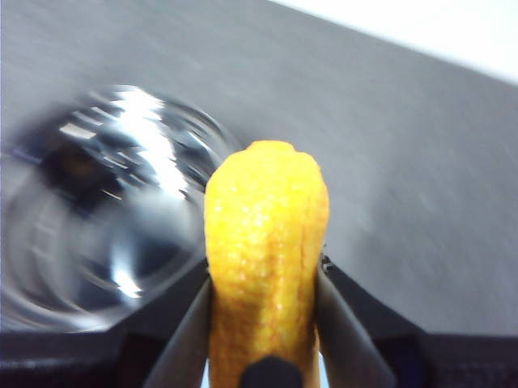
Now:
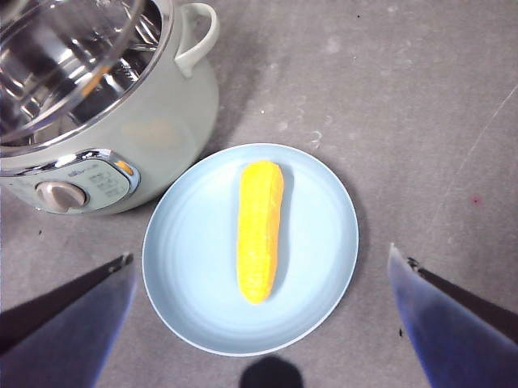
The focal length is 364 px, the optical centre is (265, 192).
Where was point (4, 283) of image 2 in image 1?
out of view
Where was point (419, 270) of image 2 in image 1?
on the gripper
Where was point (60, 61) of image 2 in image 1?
[101, 160]
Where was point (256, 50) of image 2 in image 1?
hidden
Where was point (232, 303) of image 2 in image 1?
out of view
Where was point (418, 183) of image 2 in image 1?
out of view
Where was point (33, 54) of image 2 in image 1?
[76, 153]
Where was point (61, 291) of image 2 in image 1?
on the gripper
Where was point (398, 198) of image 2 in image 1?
out of view
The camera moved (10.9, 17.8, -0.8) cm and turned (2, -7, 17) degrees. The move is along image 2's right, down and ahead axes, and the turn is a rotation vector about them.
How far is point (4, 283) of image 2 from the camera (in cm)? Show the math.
Match in image 1: out of view, so can't triangulate
Estimated depth ~ 39.3 cm
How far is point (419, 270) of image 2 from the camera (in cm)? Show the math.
Match in image 1: it moves with the camera, so can't triangulate
Estimated depth ~ 9.5 cm
